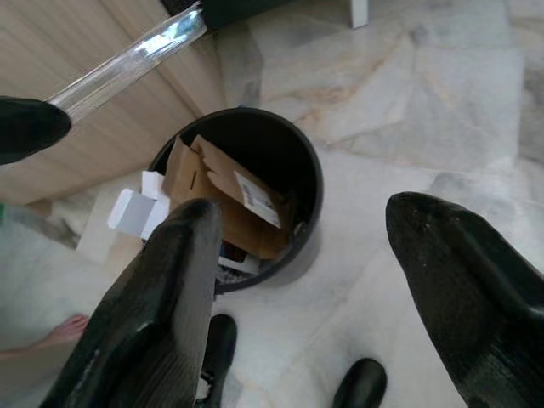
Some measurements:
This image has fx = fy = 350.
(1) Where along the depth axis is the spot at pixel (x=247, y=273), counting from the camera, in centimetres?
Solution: 67.8 centimeters
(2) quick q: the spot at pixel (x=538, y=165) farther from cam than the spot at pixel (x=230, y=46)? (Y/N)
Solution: N
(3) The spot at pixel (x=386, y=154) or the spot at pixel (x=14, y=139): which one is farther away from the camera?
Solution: the spot at pixel (x=386, y=154)
